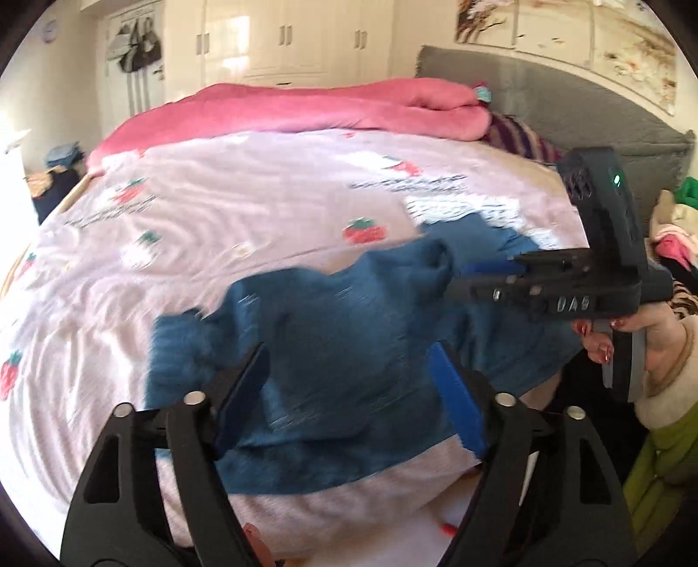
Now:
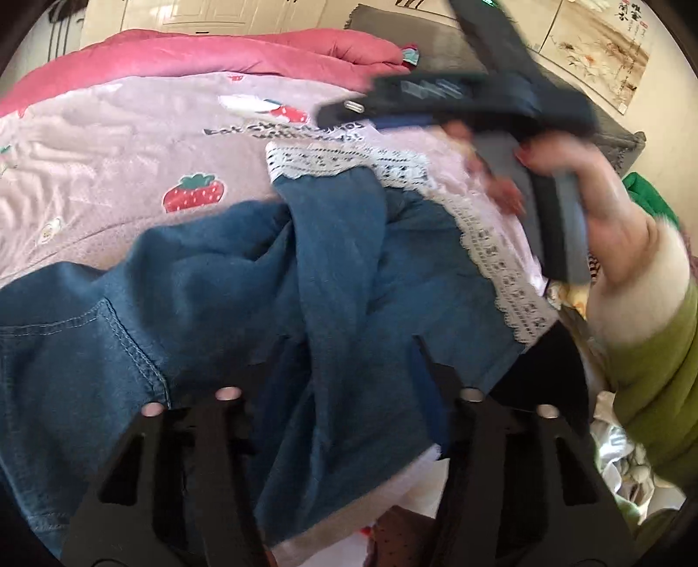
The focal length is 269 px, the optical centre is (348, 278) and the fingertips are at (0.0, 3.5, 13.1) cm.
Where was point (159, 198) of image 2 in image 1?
[339, 234]
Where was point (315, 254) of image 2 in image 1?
[468, 267]
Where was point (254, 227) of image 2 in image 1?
[428, 254]
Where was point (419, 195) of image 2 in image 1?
[514, 231]
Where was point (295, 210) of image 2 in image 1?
[449, 241]
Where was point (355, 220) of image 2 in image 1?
[480, 250]
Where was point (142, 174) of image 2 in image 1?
[315, 215]
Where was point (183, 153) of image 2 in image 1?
[342, 202]
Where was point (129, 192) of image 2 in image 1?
[312, 228]
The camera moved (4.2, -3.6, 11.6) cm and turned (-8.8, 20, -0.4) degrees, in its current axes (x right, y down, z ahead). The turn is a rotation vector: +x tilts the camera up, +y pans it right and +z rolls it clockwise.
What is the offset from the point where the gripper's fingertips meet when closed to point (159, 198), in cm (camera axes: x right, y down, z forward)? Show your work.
Match in image 1: (339, 234)
Lens distortion: too large to triangulate
Estimated depth ≈ 18.3 cm
Right of the camera ≈ -16.4 cm
Down from the camera ≈ -6.9 cm
Offset = (right, down, depth) - fingertips = (-16.4, -6.9, 18.3) - (0.0, 3.5, 13.1) = (-16.4, -10.4, 5.2) cm
Between the fingers? no
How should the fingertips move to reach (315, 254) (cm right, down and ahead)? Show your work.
Match in image 1: (468, 267)
Lens distortion: too large to triangulate
Estimated depth ≈ 14.9 cm
Right of the camera = (x - centre x) × depth / focal length = (315 - 348) × 14.9 / 269 = -1.8 cm
Down from the camera = (y - centre y) × depth / focal length = (254 - 278) × 14.9 / 269 = -1.3 cm
Offset = (right, down, depth) - fingertips = (-1.8, -1.3, 14.9) - (0.0, 3.5, 13.1) = (-1.8, -4.8, 1.8) cm
Between the fingers? no
